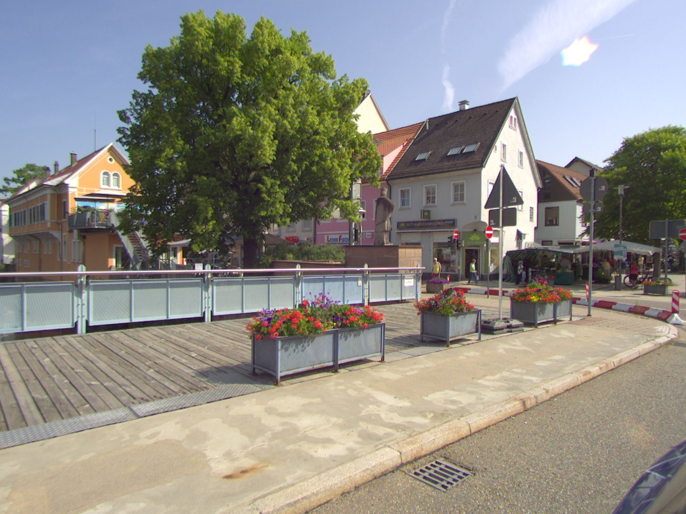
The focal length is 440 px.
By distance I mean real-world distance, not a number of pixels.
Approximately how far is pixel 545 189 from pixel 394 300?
3419 cm

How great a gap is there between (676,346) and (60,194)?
4741 cm

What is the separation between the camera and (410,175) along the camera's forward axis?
33.6 meters

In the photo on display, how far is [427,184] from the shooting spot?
33.2 meters

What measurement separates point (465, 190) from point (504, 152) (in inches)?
204

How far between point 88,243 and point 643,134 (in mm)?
40739

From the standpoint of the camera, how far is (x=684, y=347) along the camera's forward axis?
786 cm

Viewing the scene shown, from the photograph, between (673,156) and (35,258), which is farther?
(35,258)

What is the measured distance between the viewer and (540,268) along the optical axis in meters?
30.0

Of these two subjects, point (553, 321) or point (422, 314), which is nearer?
point (422, 314)

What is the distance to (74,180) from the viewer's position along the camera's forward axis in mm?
39259

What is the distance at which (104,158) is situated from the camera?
41.3 m

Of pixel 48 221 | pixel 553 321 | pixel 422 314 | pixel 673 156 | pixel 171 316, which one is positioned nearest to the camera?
pixel 422 314

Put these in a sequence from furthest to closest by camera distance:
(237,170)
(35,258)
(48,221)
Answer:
1. (35,258)
2. (48,221)
3. (237,170)

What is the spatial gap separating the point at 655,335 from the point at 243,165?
1612cm

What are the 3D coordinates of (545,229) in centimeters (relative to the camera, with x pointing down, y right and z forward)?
(-239, 1852, 4215)

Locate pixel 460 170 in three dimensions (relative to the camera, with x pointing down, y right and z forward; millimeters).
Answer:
(-5756, 8021, 31113)

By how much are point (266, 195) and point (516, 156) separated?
24.2m

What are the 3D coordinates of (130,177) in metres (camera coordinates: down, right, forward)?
(-3.33, -9.17, 18.33)

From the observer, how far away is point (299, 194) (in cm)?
2022

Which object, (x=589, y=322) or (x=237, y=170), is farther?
(x=237, y=170)

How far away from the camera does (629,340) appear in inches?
309

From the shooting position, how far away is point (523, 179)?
3636cm
